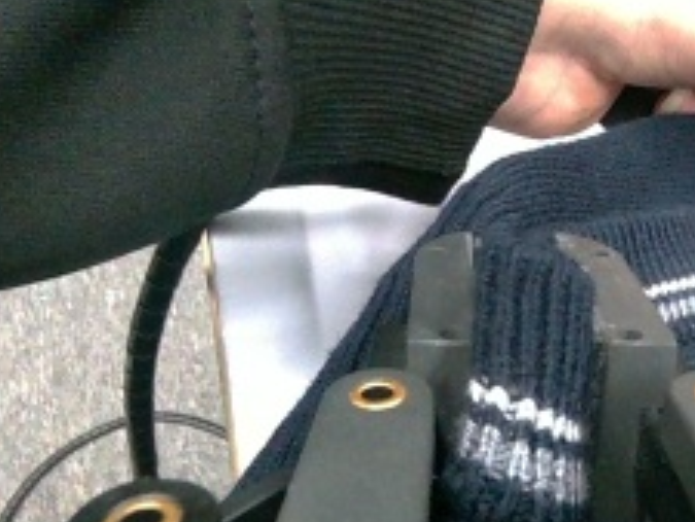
Q1. Locate a striped hem and estimate the distance from the camera (inches). (Use skip if it's out of view.)
A1. 539,288, 3.3 inches

